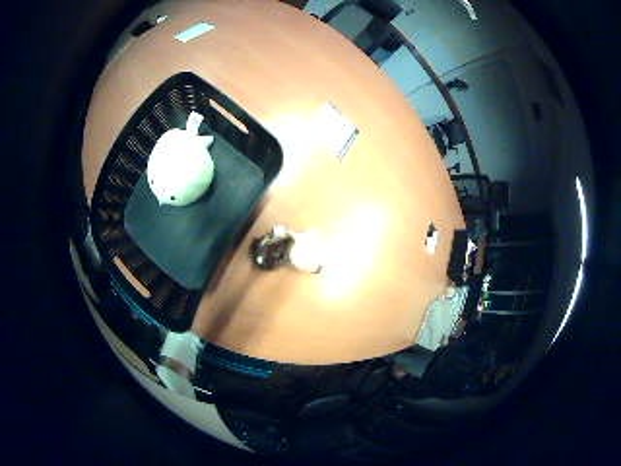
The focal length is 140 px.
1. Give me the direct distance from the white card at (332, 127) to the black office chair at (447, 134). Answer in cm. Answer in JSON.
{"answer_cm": 275.7}
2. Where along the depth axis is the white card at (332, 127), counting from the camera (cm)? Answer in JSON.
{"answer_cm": 43.3}
